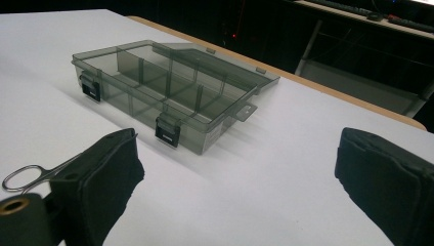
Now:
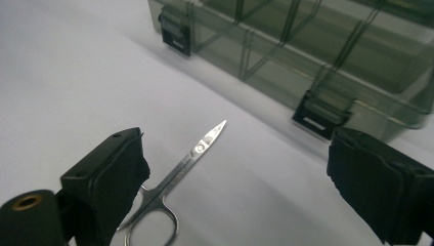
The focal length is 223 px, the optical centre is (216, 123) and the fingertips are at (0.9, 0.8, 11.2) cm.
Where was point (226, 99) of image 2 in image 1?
[118, 126]
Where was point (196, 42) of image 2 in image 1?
[105, 93]
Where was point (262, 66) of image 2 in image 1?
[148, 109]
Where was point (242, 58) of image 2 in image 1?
[129, 101]
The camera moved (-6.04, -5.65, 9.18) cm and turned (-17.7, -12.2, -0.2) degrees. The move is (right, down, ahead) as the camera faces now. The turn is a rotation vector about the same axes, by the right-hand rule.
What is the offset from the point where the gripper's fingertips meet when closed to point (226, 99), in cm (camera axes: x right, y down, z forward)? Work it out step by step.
In image 1: (118, 126)
Lens distortion: small
Without the rotation = (118, 126) rotated by (17.7, 12.2, 0.2) degrees = (168, 57)
Shift in x = 168 - 226 = -58 px
Pixels from centre = 168 - 216 = -48 px
Depth = (focal length × move right - pixels from centre × move ahead) / shift = (223 × (-6.04) - (-48) × 9.18) / (-58) = (-1346.92 - (-440.64)) / (-58) = -906.28 / (-58) = 15.6 cm
Right of the camera = (x - centre x) × depth / focal length = (226 - 216) × 15.6 / 223 = 0.7 cm
Down from the camera = (y - centre y) × depth / focal length = (99 - 123) × 15.6 / 223 = -1.7 cm
Offset = (right, down, depth) - fingertips = (0.7, -1.7, 15.6) - (0.9, 0.8, 11.2) = (-0.2, -2.5, 4.4) cm
Between the fingers? no
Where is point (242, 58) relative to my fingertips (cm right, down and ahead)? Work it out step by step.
In image 1: (129, 101)
Lens distortion: small
Without the rotation = (129, 101) rotated by (17.7, 12.2, 0.2) degrees = (176, 30)
Shift in x = 176 - 242 = -66 px
Pixels from centre = 176 - 216 = -40 px
Depth = (focal length × move right - pixels from centre × move ahead) / shift = (223 × (-6.04) - (-40) × 9.18) / (-66) = (-1346.92 - (-367.2)) / (-66) = -979.72 / (-66) = 14.8 cm
Right of the camera = (x - centre x) × depth / focal length = (242 - 216) × 14.8 / 223 = 1.7 cm
Down from the camera = (y - centre y) × depth / focal length = (58 - 123) × 14.8 / 223 = -4.3 cm
Offset = (right, down, depth) - fingertips = (1.7, -4.3, 14.8) - (0.9, 0.8, 11.2) = (0.8, -5.1, 3.6) cm
Between the fingers? no
